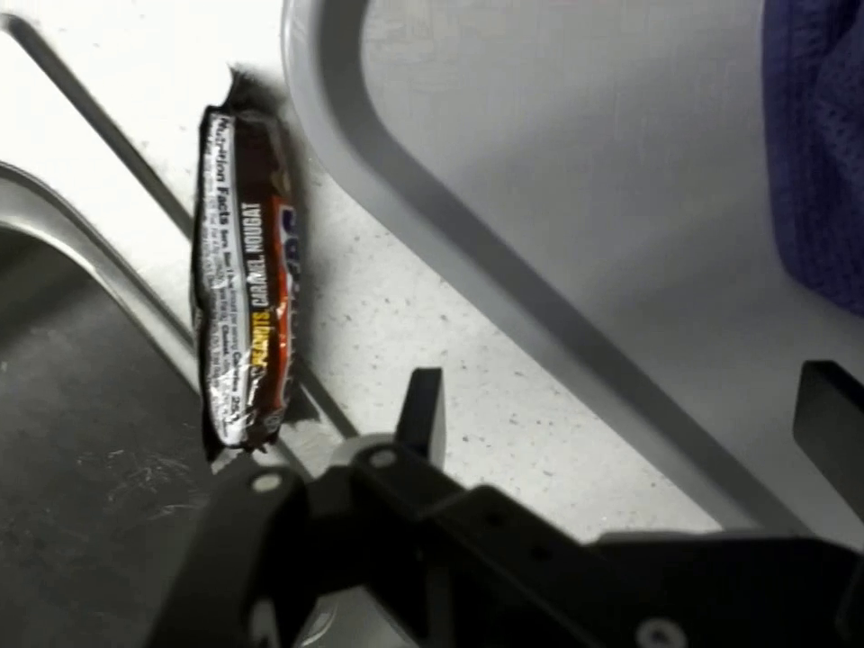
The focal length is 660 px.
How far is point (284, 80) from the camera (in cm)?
21.7
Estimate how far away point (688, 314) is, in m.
0.238
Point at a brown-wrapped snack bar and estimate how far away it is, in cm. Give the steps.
Pixel: (245, 250)
Endpoints: (239, 75), (251, 448)
Size in the image = √((251 - 239)² + (448 - 75)²) = 373 px
Physical size ≈ 12.9 cm
Depth = focal length · physical size / size in the image = 660 · 12.9 / 373 = 22.8 cm
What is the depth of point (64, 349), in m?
0.405
